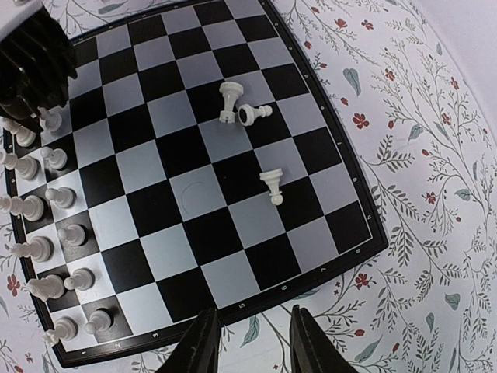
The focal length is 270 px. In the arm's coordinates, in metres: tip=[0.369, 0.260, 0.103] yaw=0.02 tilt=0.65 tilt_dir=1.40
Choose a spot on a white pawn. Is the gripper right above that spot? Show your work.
White pawn: pixel (56, 157)
Where the gripper would land: (236, 285)
Error right in the picture ≈ -0.135 m
Error up in the picture ≈ 0.087 m
Picture right, in the arm's axes = (cos(yaw), sin(yaw)) = (cos(0.02), sin(0.02)) = (1.000, 0.020)
Picture up, in the arm's axes = (-sin(yaw), cos(yaw)) = (-0.020, 1.000)
Move = error right · picture right + error up · picture up = -0.135 · (1.000, 0.020) + 0.087 · (-0.020, 1.000) = (-0.137, 0.084) m
New position = tip + move = (0.369, 0.260) + (-0.137, 0.084) = (0.232, 0.344) m
Length of the move = √((-0.137)² + 0.084²) = 0.161 m
Lined up (within 0.02 m)? 0.161 ≥ 0.02, so no
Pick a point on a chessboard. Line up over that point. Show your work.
Chessboard: pixel (189, 237)
Where the gripper would land: (236, 285)
Error right in the picture ≈ -0.031 m
Error up in the picture ≈ 0.034 m
Picture right, in the arm's axes = (cos(yaw), sin(yaw)) = (cos(0.02), sin(0.02)) = (1.000, 0.020)
Picture up, in the arm's axes = (-sin(yaw), cos(yaw)) = (-0.020, 1.000)
Move = error right · picture right + error up · picture up = -0.031 · (1.000, 0.020) + 0.034 · (-0.020, 1.000) = (-0.032, 0.033) m
New position = tip + move = (0.369, 0.260) + (-0.032, 0.033) = (0.337, 0.293) m
Length of the move = √((-0.032)² + 0.033²) = 0.046 m
Lined up already (within 0.02 m)? 0.046 ≥ 0.02, so no
